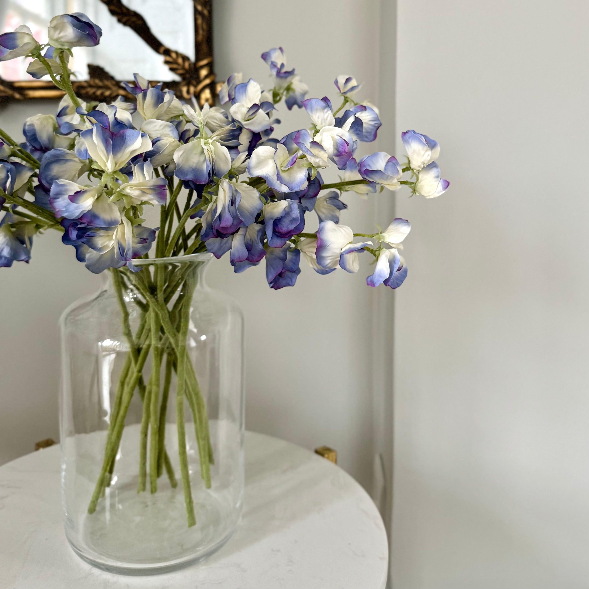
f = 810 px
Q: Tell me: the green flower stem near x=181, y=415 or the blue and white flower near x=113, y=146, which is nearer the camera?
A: blue and white flower
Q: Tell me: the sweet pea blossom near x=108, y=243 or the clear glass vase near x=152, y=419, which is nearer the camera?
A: sweet pea blossom
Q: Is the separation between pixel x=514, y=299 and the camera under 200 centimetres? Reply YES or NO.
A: YES
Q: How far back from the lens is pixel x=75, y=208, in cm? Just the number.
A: 60.4
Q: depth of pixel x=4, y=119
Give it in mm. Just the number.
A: 1046
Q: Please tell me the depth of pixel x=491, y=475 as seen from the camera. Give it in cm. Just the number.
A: 105.8
